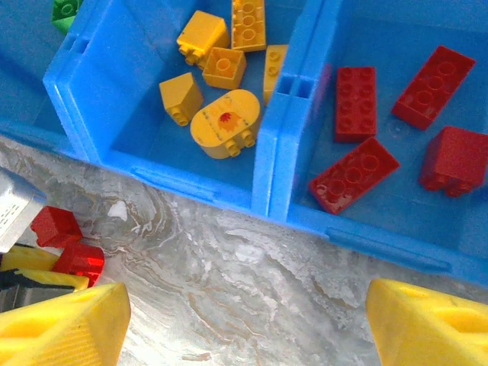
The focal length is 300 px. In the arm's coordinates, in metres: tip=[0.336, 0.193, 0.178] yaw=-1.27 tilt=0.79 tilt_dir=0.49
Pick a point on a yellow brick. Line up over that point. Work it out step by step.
Yellow brick: at (181, 97)
Spot straight below the gripper: (284, 288)
Gap right in the picture ≈ -0.078 m
Gap up in the picture ≈ 0.163 m
Picture right, in the arm's axes = (cos(yaw), sin(yaw)) = (cos(-1.27), sin(-1.27)) = (0.296, -0.955)
Picture up, in the arm's axes = (-sin(yaw), cos(yaw)) = (0.955, 0.296)
Move = gap right * picture right + gap up * picture up = -0.078 * (0.296, -0.955) + 0.163 * (0.955, 0.296) = (0.133, 0.123) m
Target = tip + move = (0.336, 0.193) + (0.133, 0.123) = (0.469, 0.316) m
Length of the move = sqrt(0.133^2 + 0.123^2) = 0.181 m
Lined up to begin with (within 0.02 m)? 0.181 >= 0.02, so no
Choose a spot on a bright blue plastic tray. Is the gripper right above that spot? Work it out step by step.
Bright blue plastic tray: at (117, 51)
Spot straight below the gripper: (284, 288)
Gap right in the picture ≈ -0.107 m
Gap up in the picture ≈ 0.171 m
Picture right, in the arm's axes = (cos(yaw), sin(yaw)) = (cos(-1.27), sin(-1.27)) = (0.296, -0.955)
Picture up, in the arm's axes = (-sin(yaw), cos(yaw)) = (0.955, 0.296)
Move = gap right * picture right + gap up * picture up = -0.107 * (0.296, -0.955) + 0.171 * (0.955, 0.296) = (0.132, 0.153) m
Target = tip + move = (0.336, 0.193) + (0.132, 0.153) = (0.468, 0.346) m
Length of the move = sqrt(0.132^2 + 0.153^2) = 0.202 m
Lined up (within 0.02 m)? 0.202 >= 0.02, so no
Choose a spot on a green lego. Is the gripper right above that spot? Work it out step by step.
Green lego: at (59, 18)
Spot straight below the gripper: (284, 288)
Gap right in the picture ≈ -0.216 m
Gap up in the picture ≈ 0.273 m
Picture right, in the arm's axes = (cos(yaw), sin(yaw)) = (cos(-1.27), sin(-1.27)) = (0.296, -0.955)
Picture up, in the arm's axes = (-sin(yaw), cos(yaw)) = (0.955, 0.296)
Move = gap right * picture right + gap up * picture up = -0.216 * (0.296, -0.955) + 0.273 * (0.955, 0.296) = (0.197, 0.287) m
Target = tip + move = (0.336, 0.193) + (0.197, 0.287) = (0.533, 0.480) m
Length of the move = sqrt(0.197^2 + 0.287^2) = 0.348 m
Lined up (within 0.02 m)? 0.348 >= 0.02, so no
